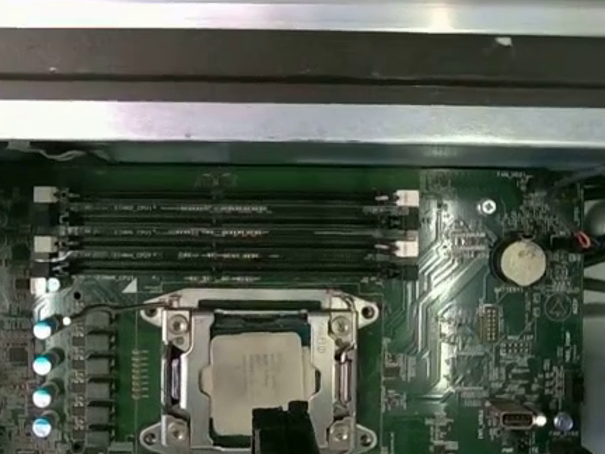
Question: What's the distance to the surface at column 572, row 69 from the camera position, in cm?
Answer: 9.5 cm

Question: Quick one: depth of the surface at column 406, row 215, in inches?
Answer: 9.0 in

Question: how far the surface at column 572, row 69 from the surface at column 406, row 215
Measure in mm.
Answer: 136 mm

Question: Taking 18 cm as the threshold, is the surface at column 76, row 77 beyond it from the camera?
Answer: no

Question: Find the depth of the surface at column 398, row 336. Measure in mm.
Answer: 248 mm

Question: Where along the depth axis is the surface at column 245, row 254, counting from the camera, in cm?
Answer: 23.8 cm

